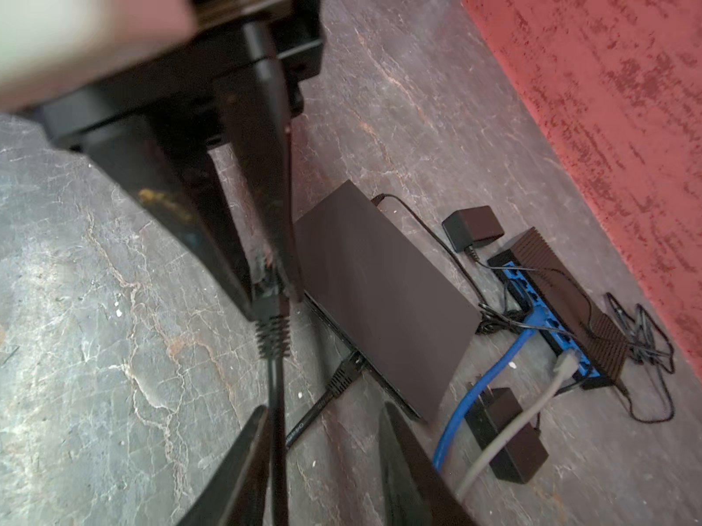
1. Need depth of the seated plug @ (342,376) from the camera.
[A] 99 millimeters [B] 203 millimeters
[B] 203 millimeters
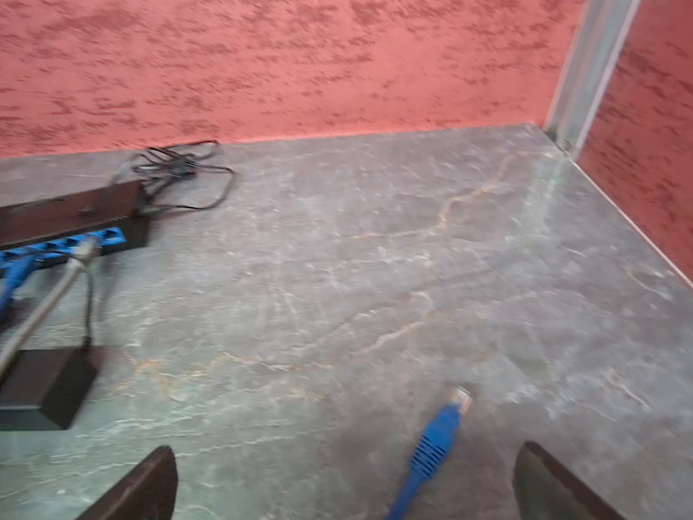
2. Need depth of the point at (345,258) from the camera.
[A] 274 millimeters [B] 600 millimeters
[A] 274 millimeters
